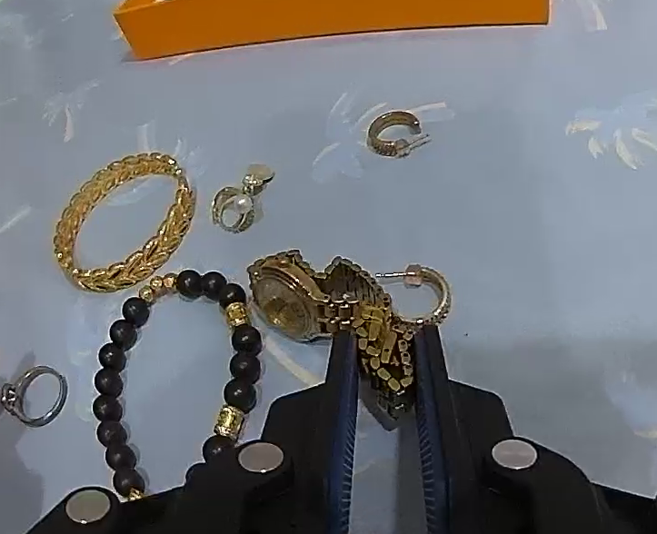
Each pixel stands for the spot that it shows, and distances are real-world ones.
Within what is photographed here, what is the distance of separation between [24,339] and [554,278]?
0.565 feet

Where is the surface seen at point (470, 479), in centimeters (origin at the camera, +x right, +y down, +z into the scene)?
(1.9, 3.1, 7.5)

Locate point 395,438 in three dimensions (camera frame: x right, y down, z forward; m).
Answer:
(0.015, 0.040, 0.125)

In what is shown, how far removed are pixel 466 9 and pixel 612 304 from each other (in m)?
0.136

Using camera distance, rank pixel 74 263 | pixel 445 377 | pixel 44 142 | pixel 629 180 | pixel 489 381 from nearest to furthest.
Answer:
pixel 445 377
pixel 489 381
pixel 629 180
pixel 74 263
pixel 44 142

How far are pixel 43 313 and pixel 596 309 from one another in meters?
0.177

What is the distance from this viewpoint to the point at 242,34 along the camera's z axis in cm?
24.3

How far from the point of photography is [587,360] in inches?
4.77

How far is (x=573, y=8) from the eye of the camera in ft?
0.658

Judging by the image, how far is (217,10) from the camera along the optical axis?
0.766 ft

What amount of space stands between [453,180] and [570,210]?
0.037 m

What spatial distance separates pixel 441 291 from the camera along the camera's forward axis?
0.468ft

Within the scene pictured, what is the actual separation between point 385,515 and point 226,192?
4.60 inches

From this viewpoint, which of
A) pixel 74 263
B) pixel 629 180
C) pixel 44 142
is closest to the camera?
pixel 629 180

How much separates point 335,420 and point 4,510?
0.124m

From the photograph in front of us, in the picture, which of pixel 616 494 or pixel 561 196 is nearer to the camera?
pixel 616 494

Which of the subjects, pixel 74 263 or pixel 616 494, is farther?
pixel 74 263

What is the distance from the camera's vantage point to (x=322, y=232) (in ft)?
0.552

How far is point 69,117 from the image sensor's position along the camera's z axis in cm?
26.0

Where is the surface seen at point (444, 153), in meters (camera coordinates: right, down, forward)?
(0.037, -0.036, 0.173)

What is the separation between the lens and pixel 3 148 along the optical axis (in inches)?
10.51

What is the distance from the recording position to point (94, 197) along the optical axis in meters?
0.210
